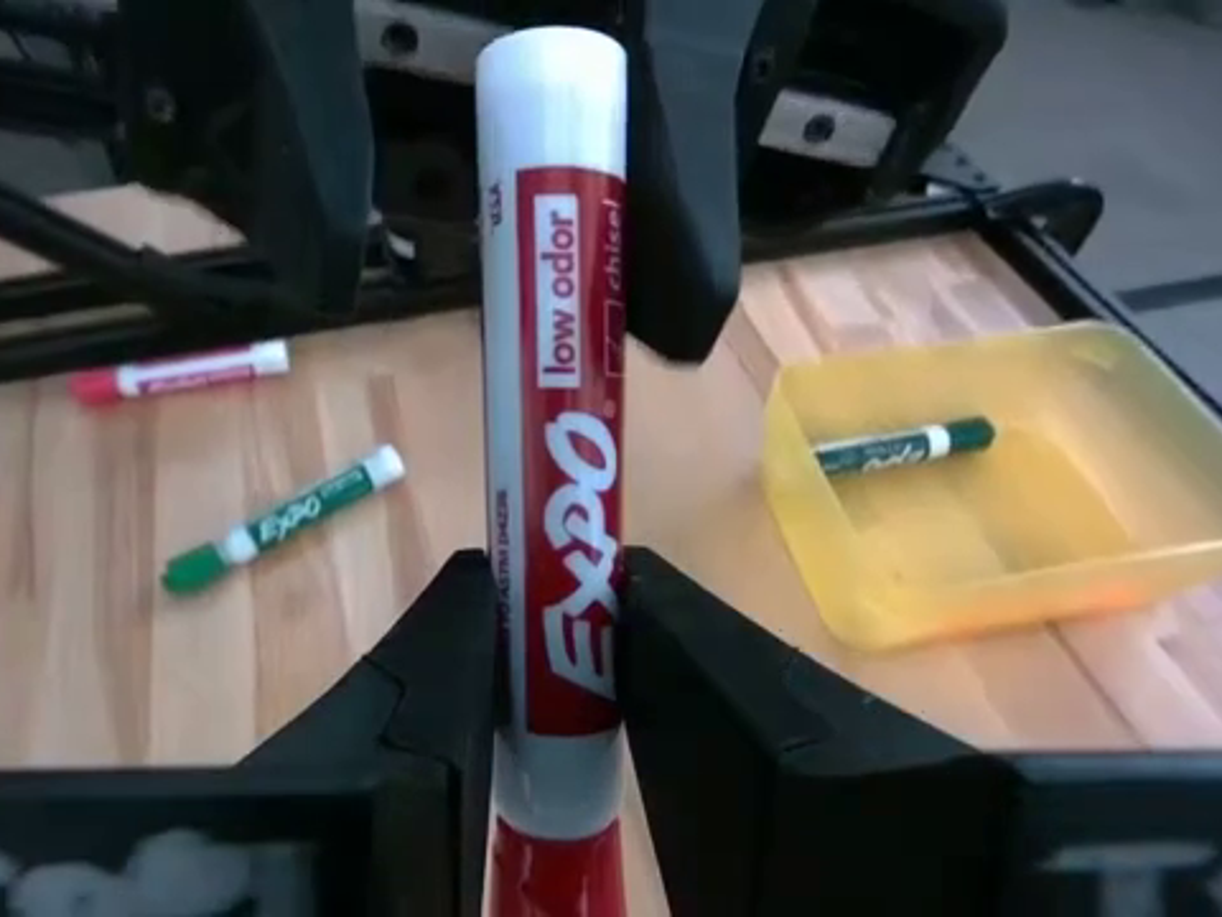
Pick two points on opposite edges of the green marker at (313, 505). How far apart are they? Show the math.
True size ≈ 12.5 cm
Edges: (164, 585), (400, 460)
Size in pixels = √((400 - 164)² + (585 - 460)²) = 267 px
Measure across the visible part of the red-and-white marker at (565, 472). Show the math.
True size ≈ 1.5 cm
Edges: (487, 472), (619, 472)
Size in pixels = 619 - 487 = 132 px
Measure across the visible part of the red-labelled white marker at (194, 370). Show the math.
True size ≈ 12.0 cm
Edges: (73, 391), (286, 355)
Size in pixels = √((286 - 73)² + (391 - 355)²) = 216 px
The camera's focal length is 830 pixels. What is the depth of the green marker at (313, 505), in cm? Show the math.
Depth = focal length × true size / size in pixels = 830 × 12.5 / 267 = 38.9 cm
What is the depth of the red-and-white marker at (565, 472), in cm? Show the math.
Depth = focal length × true size / size in pixels = 830 × 1.5 / 132 = 9.4 cm
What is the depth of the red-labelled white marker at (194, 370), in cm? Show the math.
Depth = focal length × true size / size in pixels = 830 × 12.0 / 216 = 46.1 cm
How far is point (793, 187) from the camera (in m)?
0.175
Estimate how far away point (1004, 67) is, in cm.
245.2
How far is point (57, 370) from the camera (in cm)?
48.4
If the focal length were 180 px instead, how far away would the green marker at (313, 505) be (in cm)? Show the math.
Depth = focal length × true size / size in pixels = 180 × 12.5 / 267 = 8.4 cm
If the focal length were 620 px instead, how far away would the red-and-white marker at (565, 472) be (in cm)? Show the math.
Depth = focal length × true size / size in pixels = 620 × 1.5 / 132 = 7.0 cm
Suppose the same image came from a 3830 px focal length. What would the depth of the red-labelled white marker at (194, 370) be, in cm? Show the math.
Depth = focal length × true size / size in pixels = 3830 × 12.0 / 216 = 212.8 cm
